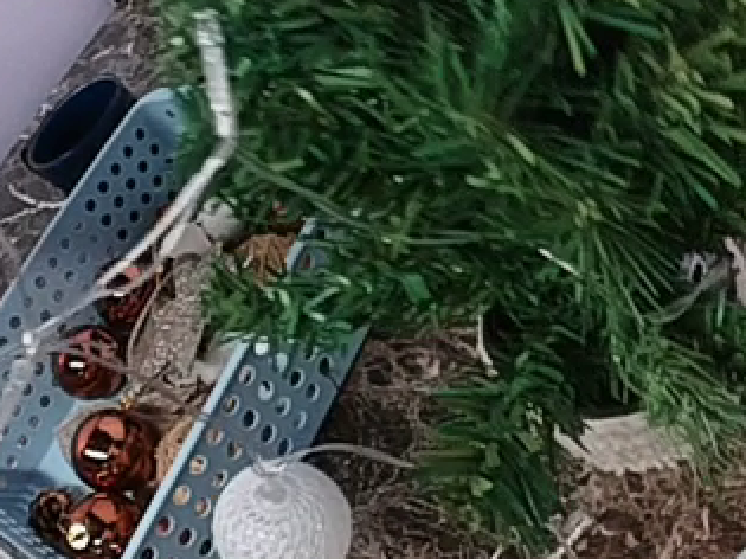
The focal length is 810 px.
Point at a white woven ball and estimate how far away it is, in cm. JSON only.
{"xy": [283, 522], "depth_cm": 26.9}
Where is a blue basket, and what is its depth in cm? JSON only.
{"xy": [271, 401], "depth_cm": 36.0}
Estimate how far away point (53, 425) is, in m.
0.479
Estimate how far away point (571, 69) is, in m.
0.140
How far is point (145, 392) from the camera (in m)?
0.454
